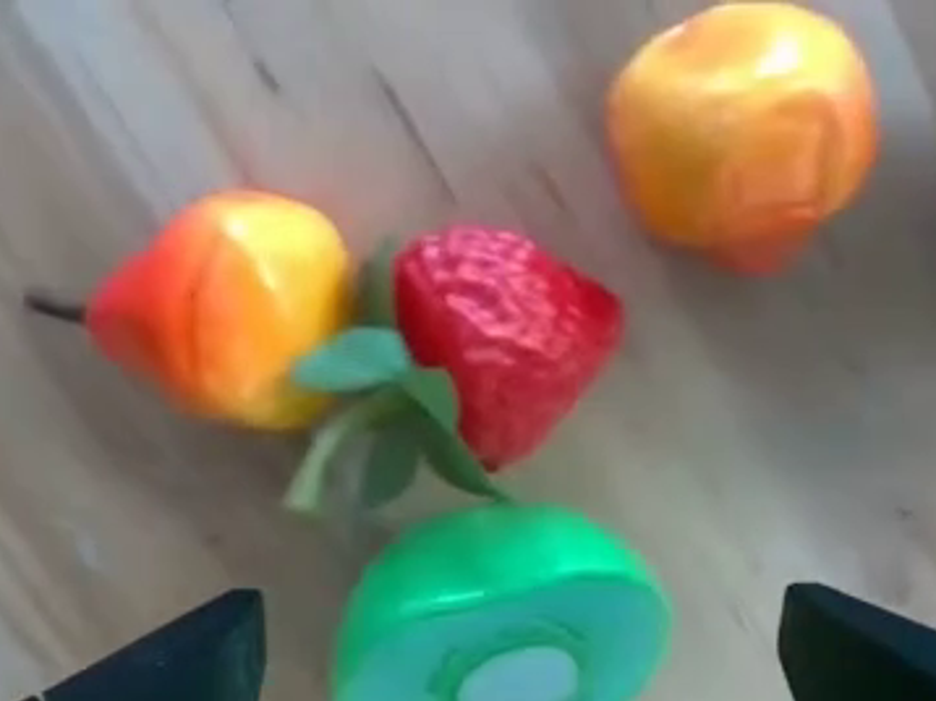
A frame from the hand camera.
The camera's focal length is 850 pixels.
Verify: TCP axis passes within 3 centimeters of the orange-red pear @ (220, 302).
no

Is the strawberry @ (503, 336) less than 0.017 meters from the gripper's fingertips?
no

